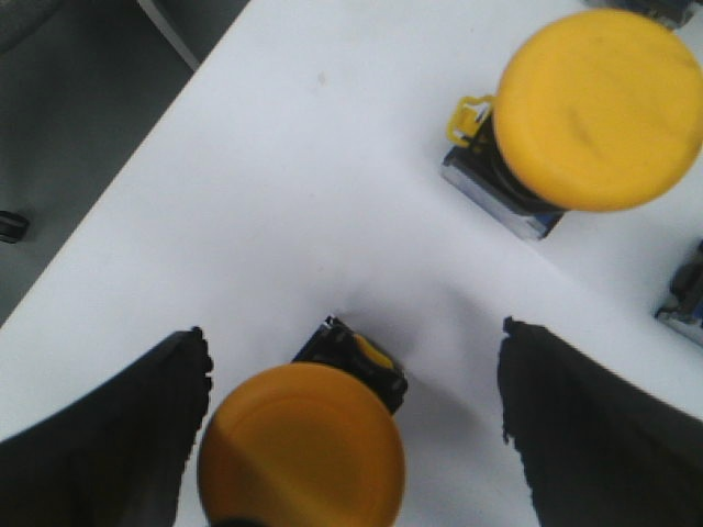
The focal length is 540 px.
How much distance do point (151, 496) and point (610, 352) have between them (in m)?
0.137

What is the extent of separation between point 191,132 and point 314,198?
0.153 feet

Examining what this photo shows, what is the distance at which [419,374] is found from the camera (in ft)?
0.562

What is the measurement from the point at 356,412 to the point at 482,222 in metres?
0.093

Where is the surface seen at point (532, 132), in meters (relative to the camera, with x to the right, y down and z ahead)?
(0.033, -0.019, 0.099)

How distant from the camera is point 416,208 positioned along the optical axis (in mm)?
174

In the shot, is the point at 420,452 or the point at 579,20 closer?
the point at 579,20

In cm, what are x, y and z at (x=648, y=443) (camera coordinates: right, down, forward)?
(3.8, 2.6, 7.0)

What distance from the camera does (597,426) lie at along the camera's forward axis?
3.25 inches

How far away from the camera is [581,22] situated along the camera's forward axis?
0.100 m

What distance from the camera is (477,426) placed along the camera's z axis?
0.169 metres

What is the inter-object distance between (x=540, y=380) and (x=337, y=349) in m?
0.050

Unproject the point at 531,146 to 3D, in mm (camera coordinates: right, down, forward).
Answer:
(33, -17, 99)

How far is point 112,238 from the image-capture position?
0.179 metres

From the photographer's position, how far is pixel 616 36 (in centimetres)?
9.9

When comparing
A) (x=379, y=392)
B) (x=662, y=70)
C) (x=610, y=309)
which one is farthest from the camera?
(x=610, y=309)

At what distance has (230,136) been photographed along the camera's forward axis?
0.178 m

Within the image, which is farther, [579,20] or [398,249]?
[398,249]

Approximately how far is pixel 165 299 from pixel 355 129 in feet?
0.274

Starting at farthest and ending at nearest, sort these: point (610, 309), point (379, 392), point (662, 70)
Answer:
point (610, 309)
point (379, 392)
point (662, 70)

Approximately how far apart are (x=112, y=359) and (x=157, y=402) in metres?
0.097

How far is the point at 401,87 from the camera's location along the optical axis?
17.6 cm

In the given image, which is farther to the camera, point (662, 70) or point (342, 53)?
point (342, 53)
